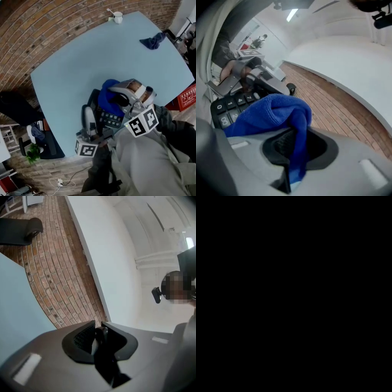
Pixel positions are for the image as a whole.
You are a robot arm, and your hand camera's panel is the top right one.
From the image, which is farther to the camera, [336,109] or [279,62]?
[279,62]

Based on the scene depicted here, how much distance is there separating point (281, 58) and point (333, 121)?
3891 millimetres

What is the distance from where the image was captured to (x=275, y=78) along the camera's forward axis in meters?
0.133

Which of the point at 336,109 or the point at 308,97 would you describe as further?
the point at 308,97

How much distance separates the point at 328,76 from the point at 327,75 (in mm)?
23

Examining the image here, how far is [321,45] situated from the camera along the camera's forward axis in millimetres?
1114

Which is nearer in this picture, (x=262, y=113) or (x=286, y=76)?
(x=262, y=113)

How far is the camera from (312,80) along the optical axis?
976mm

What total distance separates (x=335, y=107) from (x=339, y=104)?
66 mm

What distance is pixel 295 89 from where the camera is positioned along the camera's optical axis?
1.186 metres

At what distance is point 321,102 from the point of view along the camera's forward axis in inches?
27.11

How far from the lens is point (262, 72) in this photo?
0.124m

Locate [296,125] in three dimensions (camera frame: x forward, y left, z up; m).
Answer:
(0.094, -0.003, -0.047)

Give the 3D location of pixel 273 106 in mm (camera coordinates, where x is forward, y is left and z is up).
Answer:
(92, 34, -14)

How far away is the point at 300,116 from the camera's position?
97 millimetres

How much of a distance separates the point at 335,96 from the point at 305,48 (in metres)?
2.196

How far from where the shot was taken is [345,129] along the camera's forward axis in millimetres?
384
